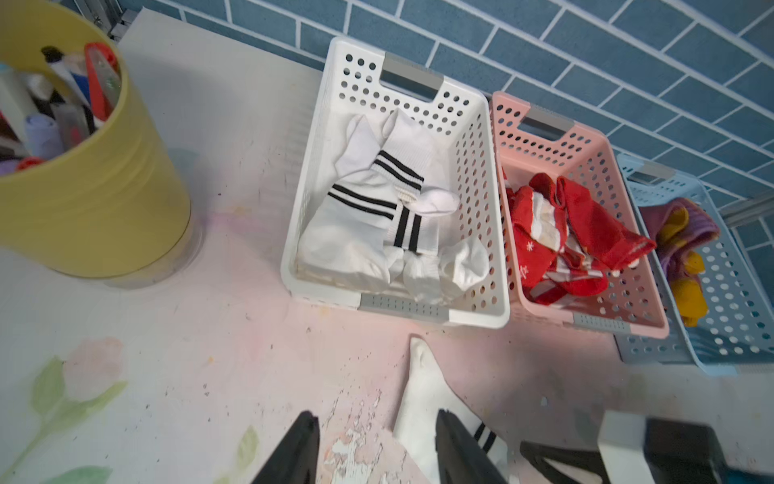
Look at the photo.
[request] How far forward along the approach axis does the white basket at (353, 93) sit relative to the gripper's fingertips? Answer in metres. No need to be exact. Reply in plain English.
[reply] Counting only the direction the gripper points, the white basket at (353, 93) is ahead of the jaw tips by 0.36m.
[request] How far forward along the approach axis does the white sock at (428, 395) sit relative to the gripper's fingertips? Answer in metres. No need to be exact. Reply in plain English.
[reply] Counting only the direction the gripper points, the white sock at (428, 395) is ahead of the jaw tips by 0.13m.
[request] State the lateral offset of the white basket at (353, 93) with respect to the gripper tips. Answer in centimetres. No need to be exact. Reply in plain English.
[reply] The side-to-side move that centers the gripper on the white basket at (353, 93) is 3cm left.
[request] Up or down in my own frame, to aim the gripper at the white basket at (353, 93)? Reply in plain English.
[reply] In the gripper's own frame, pointing straight at the white basket at (353, 93) requires the gripper to move up.
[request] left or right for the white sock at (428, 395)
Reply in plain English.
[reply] With the gripper as reference, the white sock at (428, 395) sits to the right.
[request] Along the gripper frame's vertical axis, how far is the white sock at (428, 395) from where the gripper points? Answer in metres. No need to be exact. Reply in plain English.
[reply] The TCP, moving up or down in the end effector's frame to center on the white sock at (428, 395), needs to go 0.16m down.
